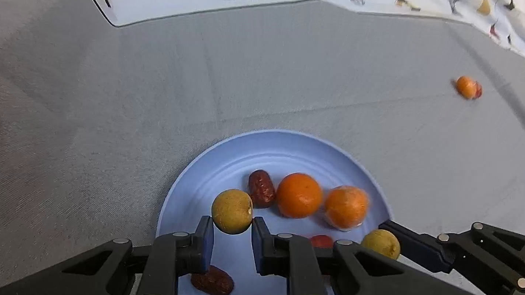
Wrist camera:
Input: Seen from the camera, does reaching the yellow-brown round fruit at (232,211) from its right put the hand between the small orange at (464,86) and the yellow-brown round fruit at (232,211)?
Output: Yes
Input: If a cloth is pulled across the picture starting from the left edge, which gets covered first: the small orange at (464,86) or the yellow-brown round fruit at (232,211)?
Output: The yellow-brown round fruit
